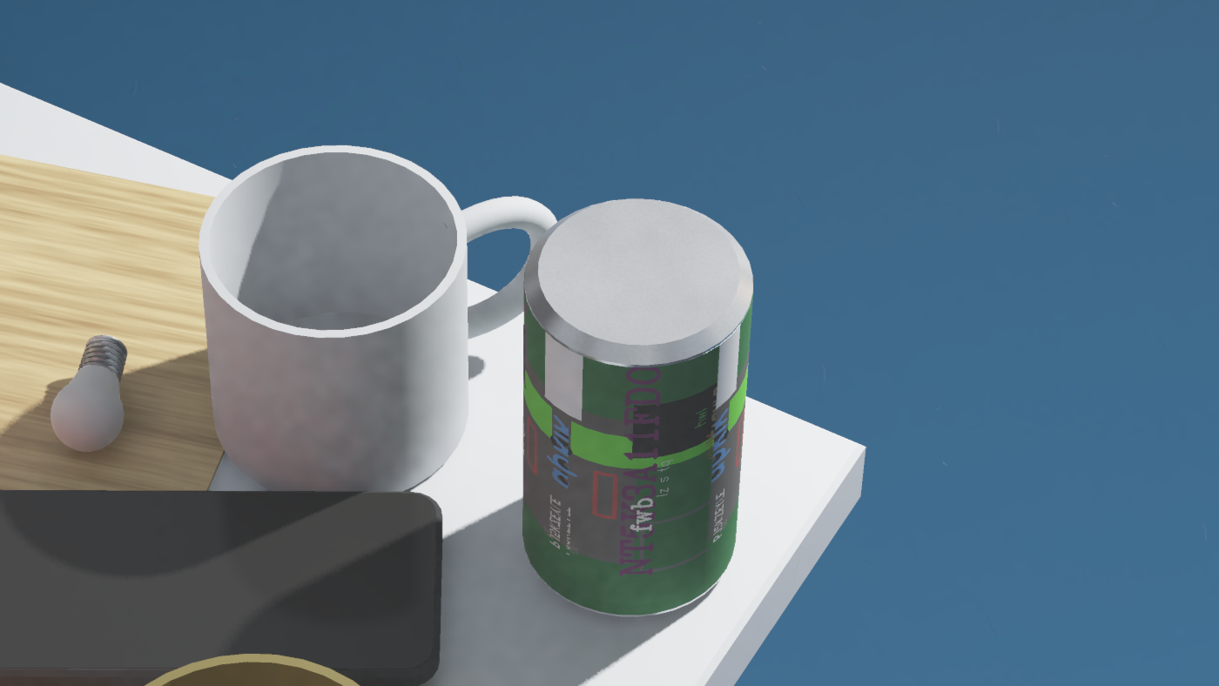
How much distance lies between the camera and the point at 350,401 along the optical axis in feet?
3.76

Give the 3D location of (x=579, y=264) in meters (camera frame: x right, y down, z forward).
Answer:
(-0.009, -0.023, 1.086)

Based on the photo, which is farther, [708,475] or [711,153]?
[711,153]

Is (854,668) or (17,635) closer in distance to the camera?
(17,635)

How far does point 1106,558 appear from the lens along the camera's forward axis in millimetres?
2290

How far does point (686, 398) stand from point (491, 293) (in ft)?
0.58

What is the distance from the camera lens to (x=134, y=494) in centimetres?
117.1

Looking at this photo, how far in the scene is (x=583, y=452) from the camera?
43.23 inches

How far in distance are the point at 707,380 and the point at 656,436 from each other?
0.02 meters

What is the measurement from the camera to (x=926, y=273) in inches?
96.40

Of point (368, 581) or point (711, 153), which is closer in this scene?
point (368, 581)

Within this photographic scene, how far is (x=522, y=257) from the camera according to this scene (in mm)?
2451

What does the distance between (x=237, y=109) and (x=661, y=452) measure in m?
1.48

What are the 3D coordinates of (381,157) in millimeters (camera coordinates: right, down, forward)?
(-71, -58, 1175)

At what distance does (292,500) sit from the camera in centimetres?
117.0

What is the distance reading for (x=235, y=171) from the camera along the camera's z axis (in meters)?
2.50

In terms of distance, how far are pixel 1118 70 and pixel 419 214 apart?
4.802 feet
